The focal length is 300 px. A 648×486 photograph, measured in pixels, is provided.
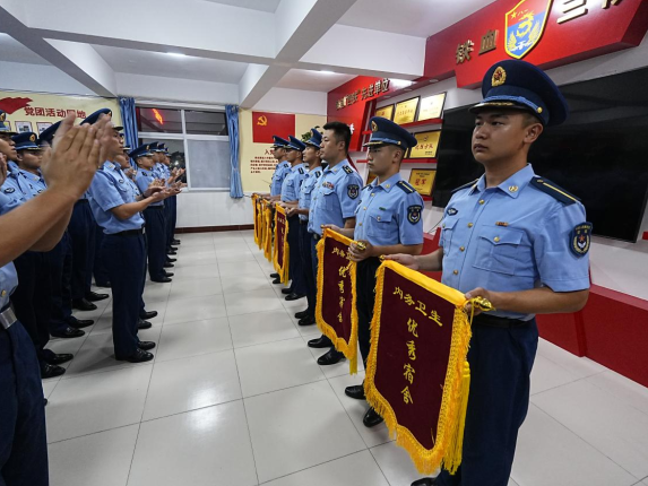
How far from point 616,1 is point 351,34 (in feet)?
8.23

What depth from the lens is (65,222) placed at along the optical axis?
872 mm

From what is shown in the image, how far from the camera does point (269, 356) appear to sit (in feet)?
7.99

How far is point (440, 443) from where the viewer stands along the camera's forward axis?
1107 mm

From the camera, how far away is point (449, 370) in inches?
42.1

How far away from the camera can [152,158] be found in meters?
4.68

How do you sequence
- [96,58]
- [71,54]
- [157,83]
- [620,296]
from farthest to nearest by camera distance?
[157,83], [96,58], [71,54], [620,296]

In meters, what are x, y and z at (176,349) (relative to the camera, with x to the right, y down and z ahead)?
(-1.24, 0.90, 2.50)

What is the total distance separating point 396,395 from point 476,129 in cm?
120

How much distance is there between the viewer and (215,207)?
7268 mm

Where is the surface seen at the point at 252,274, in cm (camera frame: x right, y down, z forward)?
(-104, 46, 437)

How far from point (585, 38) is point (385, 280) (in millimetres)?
2535

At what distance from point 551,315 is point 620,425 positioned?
955 millimetres

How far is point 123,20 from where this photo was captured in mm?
2958

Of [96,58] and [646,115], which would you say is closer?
[646,115]

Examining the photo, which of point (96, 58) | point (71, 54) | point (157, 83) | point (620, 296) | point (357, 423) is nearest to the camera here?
point (357, 423)

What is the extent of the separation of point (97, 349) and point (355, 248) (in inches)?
93.9

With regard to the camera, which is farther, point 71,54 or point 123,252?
point 71,54

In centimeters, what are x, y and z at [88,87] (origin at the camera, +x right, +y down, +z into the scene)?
(-410, -270, 513)

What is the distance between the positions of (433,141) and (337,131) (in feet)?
6.80

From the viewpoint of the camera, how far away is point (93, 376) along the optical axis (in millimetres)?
2147

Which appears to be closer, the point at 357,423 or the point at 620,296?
the point at 357,423

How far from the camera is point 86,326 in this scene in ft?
9.31
